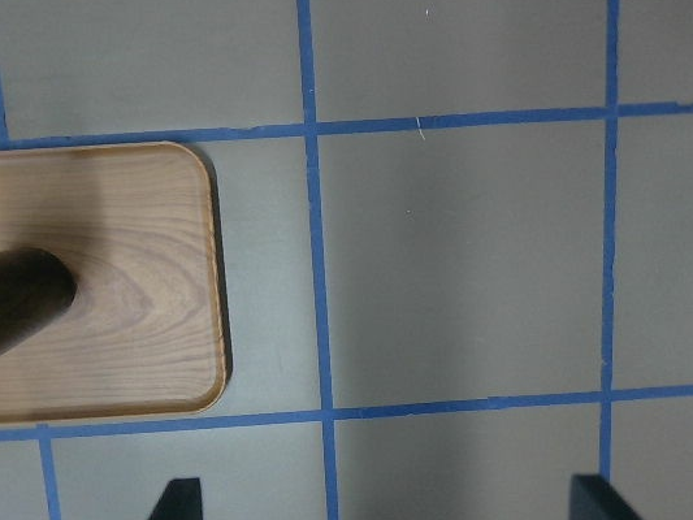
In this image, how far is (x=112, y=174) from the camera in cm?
47.8

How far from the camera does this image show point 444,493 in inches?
20.85

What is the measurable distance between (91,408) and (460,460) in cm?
32.1

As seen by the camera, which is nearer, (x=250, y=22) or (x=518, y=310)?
(x=250, y=22)

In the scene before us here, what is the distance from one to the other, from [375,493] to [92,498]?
0.809ft

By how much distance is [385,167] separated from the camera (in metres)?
0.487

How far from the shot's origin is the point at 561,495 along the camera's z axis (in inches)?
21.04

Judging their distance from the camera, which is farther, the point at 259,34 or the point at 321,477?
the point at 321,477

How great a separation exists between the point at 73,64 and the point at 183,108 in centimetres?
9.0

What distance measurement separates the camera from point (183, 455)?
0.514m

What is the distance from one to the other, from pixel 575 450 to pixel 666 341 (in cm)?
12.3

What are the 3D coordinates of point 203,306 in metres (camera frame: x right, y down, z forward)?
(-0.118, 0.038, 0.494)

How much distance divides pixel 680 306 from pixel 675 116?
0.158 metres

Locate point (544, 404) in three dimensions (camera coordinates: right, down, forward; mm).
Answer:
(171, 126, 521)

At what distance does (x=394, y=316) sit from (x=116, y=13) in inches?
12.76

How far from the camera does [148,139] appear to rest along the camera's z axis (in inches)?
18.75

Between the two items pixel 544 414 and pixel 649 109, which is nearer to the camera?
pixel 649 109

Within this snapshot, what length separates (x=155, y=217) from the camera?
483 millimetres

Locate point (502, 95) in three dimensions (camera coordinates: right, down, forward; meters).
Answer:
(0.124, -0.131, 0.483)

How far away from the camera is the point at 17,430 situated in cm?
50.5

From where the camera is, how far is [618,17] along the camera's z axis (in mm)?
478
